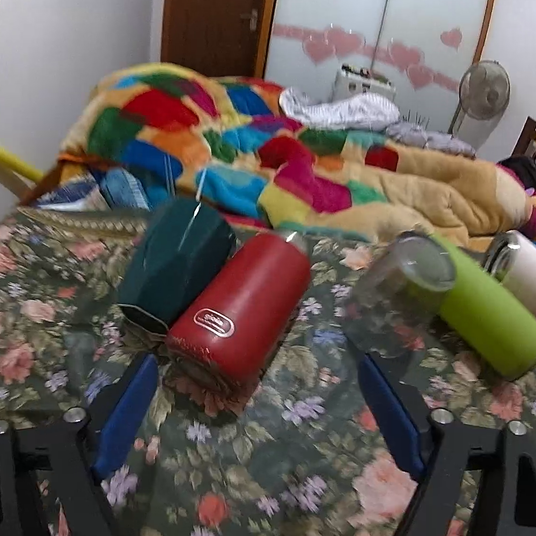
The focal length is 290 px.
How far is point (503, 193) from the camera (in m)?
0.502
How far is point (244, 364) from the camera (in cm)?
16.0
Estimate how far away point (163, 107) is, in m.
0.531
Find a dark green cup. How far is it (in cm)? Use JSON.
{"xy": [176, 266], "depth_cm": 18.5}
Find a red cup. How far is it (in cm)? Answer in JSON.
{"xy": [240, 311], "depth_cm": 17.0}
